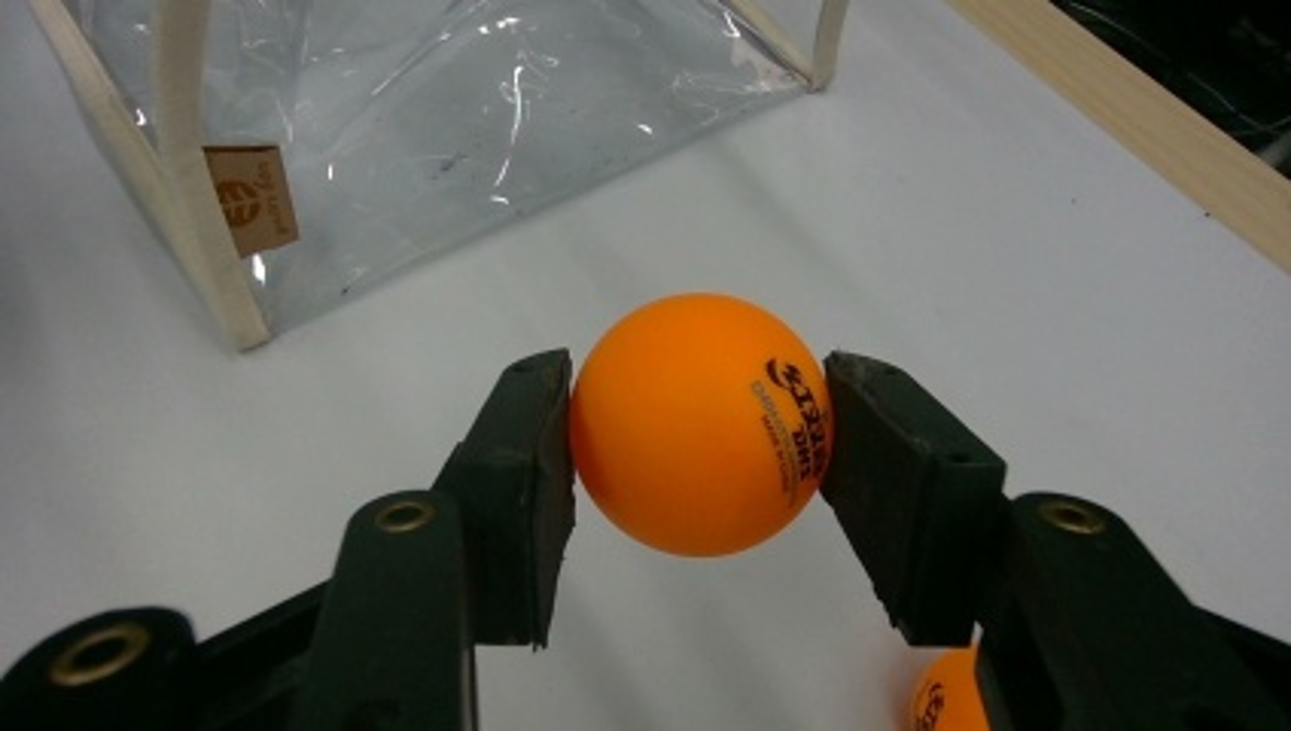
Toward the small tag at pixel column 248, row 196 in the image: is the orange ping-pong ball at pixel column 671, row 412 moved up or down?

up

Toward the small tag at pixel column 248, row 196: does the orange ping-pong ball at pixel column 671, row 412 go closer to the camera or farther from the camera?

farther

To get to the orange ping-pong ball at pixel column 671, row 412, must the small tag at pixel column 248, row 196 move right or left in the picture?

right

